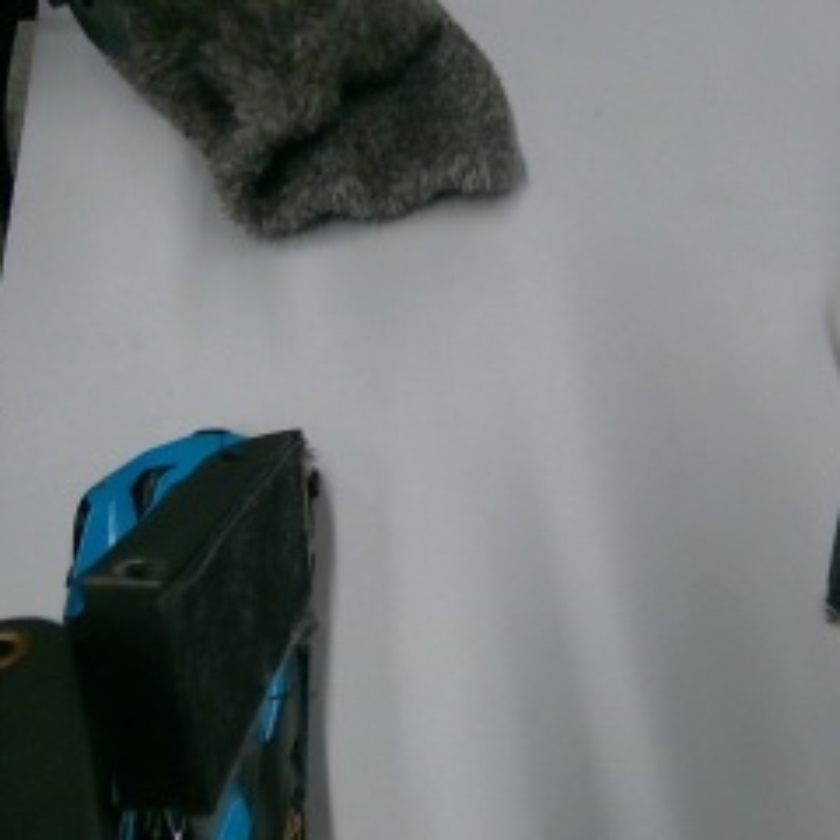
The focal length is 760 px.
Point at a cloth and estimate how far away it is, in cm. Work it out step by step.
Location: (334, 96)
Edges: (169, 117), (509, 117)
Size in pixels = 509 - 169 = 340 px
Physical size: about 14.6 cm
Depth = focal length * physical size / size in pixels = 760 * 14.6 / 340 = 32.6 cm
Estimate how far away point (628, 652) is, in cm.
22.1
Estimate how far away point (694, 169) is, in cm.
31.4
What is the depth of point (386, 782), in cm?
20.7
